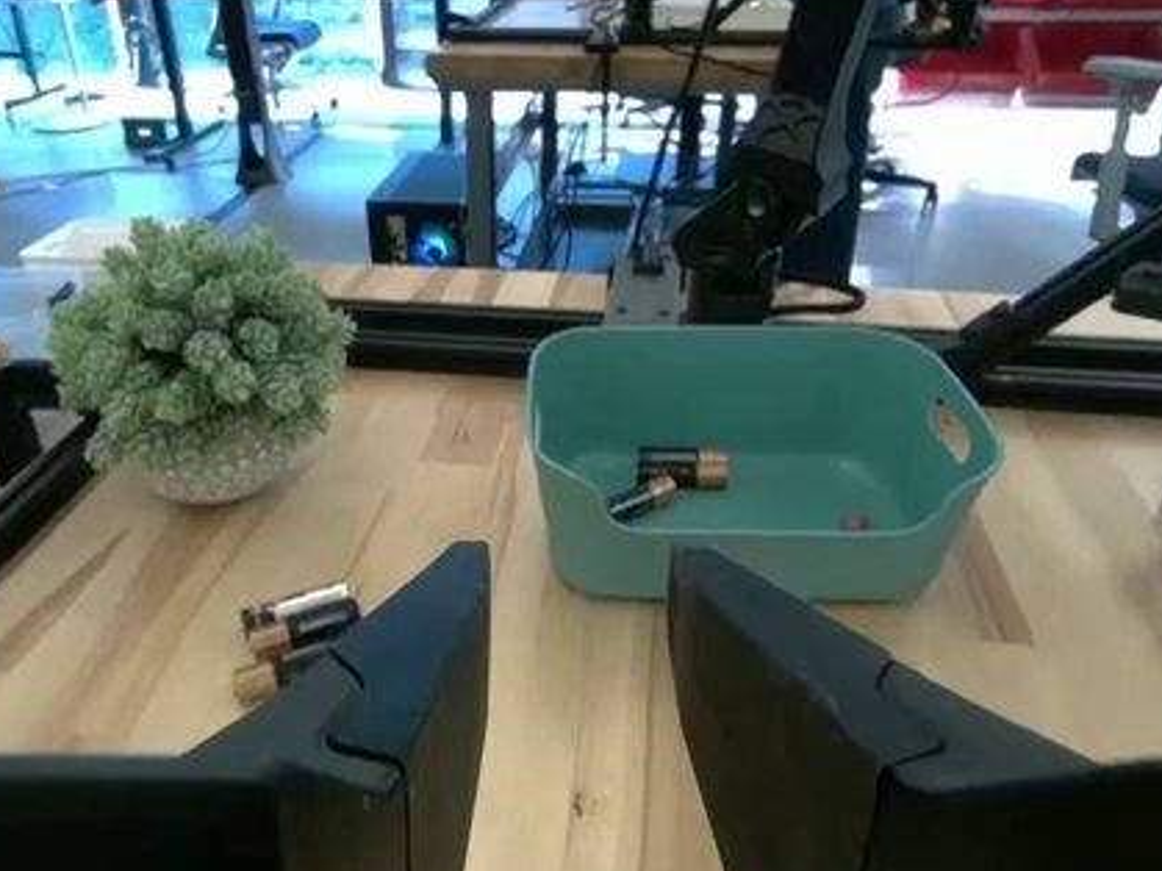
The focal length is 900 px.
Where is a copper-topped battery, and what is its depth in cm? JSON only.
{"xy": [697, 467], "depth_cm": 48.9}
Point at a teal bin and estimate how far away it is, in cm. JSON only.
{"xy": [844, 420], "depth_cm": 49.4}
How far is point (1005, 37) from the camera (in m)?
3.600
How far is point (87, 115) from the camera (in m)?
4.312
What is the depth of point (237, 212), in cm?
344.9
